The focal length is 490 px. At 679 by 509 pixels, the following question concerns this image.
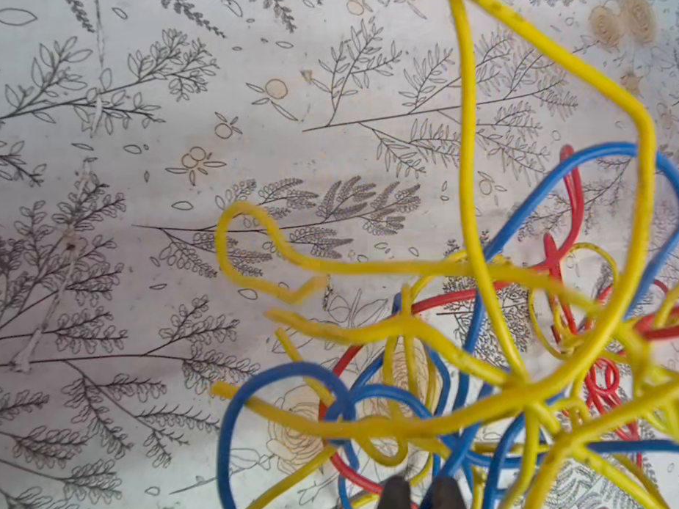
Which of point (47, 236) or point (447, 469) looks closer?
point (447, 469)

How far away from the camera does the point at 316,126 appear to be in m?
0.21

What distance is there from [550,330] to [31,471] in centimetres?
20.9

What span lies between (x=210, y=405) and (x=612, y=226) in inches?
8.94

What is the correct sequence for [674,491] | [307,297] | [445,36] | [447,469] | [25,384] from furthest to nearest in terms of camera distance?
[674,491], [445,36], [307,297], [25,384], [447,469]

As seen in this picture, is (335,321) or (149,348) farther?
(335,321)

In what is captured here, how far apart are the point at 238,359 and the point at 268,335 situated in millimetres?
12

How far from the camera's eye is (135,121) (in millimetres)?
183

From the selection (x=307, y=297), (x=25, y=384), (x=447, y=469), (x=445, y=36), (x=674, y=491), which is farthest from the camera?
(x=674, y=491)

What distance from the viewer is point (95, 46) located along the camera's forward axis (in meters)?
0.18

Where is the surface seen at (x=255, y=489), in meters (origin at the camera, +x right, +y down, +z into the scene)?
(-0.027, 0.075, 0.184)

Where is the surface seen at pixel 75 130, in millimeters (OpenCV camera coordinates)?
(-84, -39, 176)

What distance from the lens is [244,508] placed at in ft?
0.60

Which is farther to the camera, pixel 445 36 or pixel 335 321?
pixel 445 36

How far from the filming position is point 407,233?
0.709 feet

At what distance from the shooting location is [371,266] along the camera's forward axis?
0.667 feet

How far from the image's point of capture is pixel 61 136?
0.17 meters

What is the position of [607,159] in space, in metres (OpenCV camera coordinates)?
(0.162, -0.053, 0.271)

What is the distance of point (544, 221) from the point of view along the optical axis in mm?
246

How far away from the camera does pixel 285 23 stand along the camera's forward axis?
20.7 cm

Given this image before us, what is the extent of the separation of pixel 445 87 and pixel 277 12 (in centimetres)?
8.3

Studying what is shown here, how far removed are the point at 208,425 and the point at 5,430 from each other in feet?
0.18

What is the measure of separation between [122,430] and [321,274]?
78 millimetres
